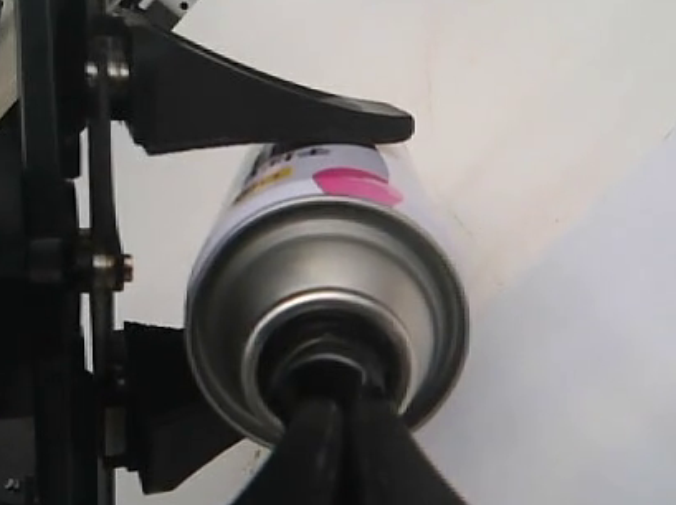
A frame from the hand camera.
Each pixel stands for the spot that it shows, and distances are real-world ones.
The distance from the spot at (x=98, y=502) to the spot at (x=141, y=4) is 149.5 cm.
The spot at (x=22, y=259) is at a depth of 18.3 cm.
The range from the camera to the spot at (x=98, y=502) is 22.1 cm.
